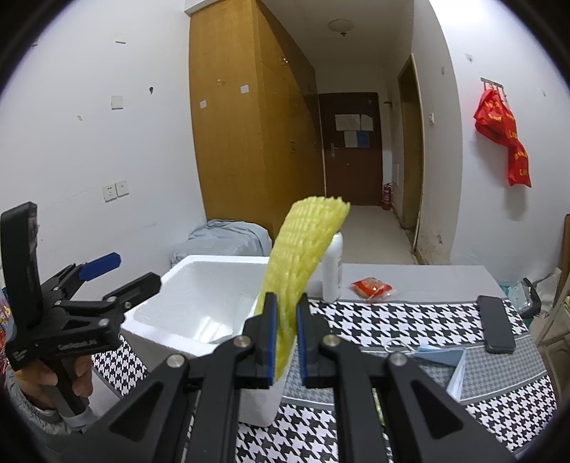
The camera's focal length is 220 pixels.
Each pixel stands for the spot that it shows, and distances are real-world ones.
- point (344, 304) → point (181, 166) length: 1.46 m.
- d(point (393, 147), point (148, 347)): 3.73 m.
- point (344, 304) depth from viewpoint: 0.43 m.
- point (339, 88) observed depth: 2.98 m.
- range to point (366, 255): 2.12 m.
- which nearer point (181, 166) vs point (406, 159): Point (181, 166).
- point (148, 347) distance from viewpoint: 0.17 m.
